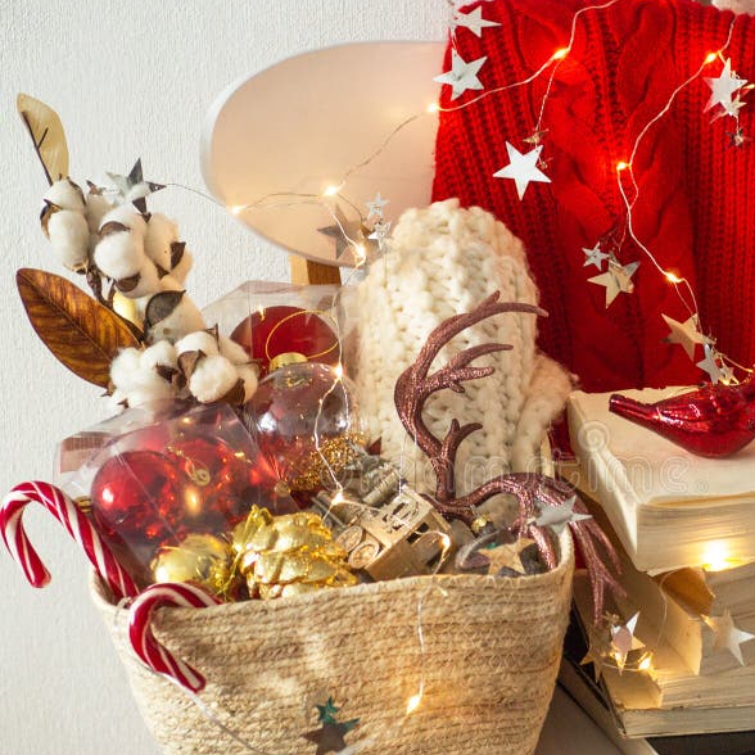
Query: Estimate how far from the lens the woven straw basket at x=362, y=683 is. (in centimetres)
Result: 92.0 cm
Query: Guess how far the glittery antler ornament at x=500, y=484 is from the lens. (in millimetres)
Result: 964 mm
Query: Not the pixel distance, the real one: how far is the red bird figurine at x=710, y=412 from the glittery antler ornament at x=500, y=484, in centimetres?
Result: 13.7 cm
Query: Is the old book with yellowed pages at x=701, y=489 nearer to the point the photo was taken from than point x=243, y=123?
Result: yes
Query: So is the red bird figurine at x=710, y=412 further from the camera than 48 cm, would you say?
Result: yes
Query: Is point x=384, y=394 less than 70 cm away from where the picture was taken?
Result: no
